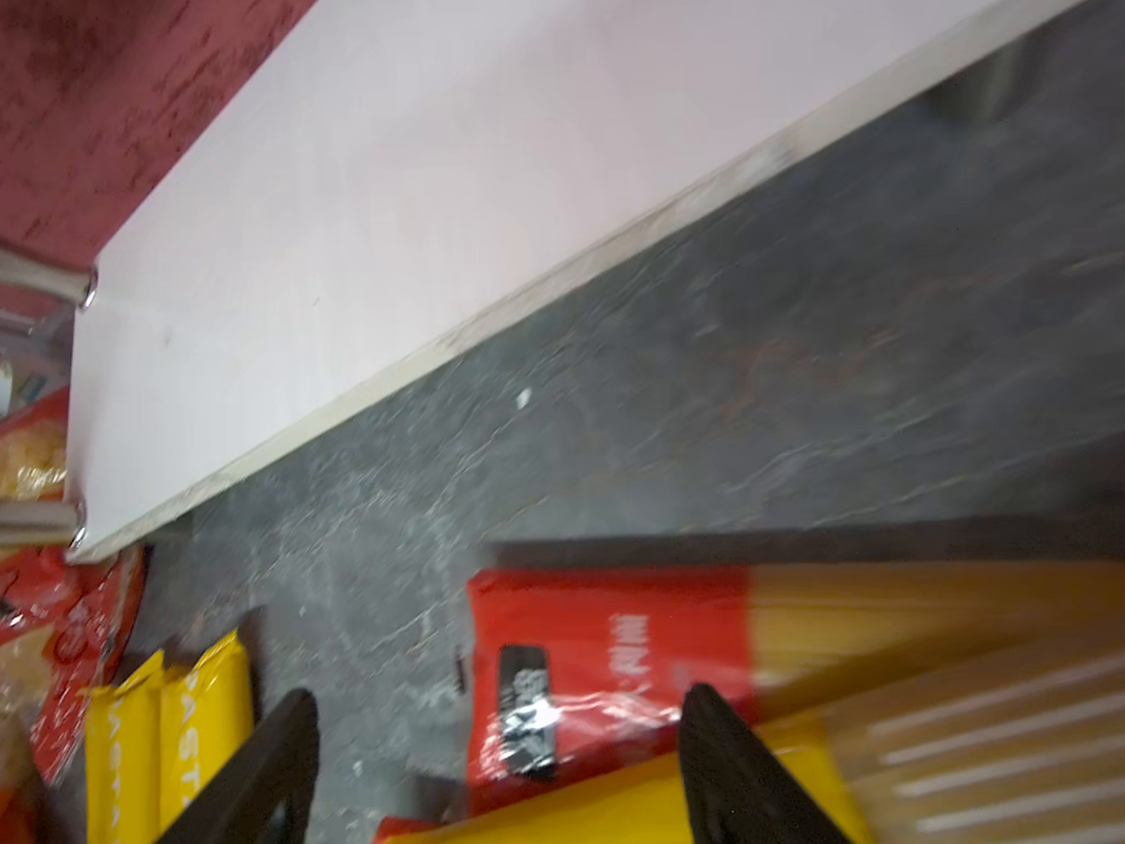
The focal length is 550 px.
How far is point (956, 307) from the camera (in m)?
0.162
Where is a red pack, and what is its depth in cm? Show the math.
Pixel: (584, 674)
Endpoints: (474, 692), (754, 688)
Apparent size = √((754 − 474)² + (692 − 688)²) = 280 px
Actual size ≈ 9.5 cm
Depth = focal length × actual size ÷ apparent size = 550 × 9.5 ÷ 280 = 18.7 cm
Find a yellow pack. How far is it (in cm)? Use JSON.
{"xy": [595, 842], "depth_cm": 15.1}
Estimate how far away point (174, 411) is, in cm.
28.7
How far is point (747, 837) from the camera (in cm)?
6.7
